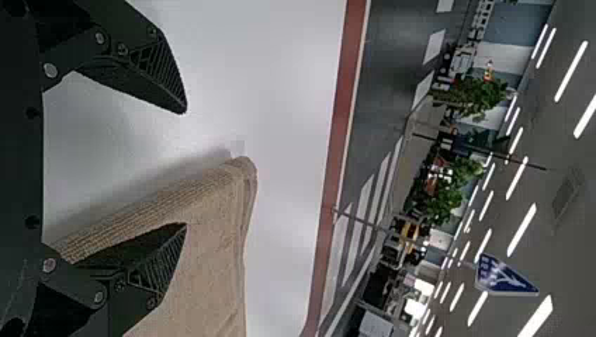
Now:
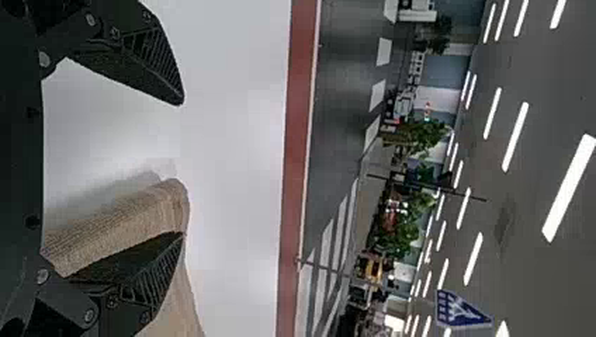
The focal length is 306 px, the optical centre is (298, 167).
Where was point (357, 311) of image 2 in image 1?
[388, 270]
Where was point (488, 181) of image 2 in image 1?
[552, 148]
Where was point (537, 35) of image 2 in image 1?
out of view
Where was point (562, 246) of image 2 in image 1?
out of view
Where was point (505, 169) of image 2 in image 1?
[577, 134]
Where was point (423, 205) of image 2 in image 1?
[470, 173]
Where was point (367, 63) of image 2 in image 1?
[427, 7]
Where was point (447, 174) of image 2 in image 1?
[504, 139]
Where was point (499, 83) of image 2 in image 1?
[585, 37]
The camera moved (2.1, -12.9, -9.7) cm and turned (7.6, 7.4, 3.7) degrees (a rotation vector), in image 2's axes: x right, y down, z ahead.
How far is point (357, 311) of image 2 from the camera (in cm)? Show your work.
Same point in image 1: (388, 270)
Lens distortion: small
Without the rotation = (388, 270) rotated by (-7.6, -7.4, -3.7) degrees = (358, 308)
Shift in y = 308 - 311 = -3 px, too small to triangulate
Depth by eye: about 901.0 cm
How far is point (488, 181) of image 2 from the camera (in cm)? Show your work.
Same point in image 1: (552, 148)
Lens distortion: small
Without the rotation = (552, 148) rotated by (-7.6, -7.4, -3.7) degrees = (491, 175)
Shift in y = 175 - 181 = -6 px, too small to triangulate
Depth by eye: about 674.6 cm
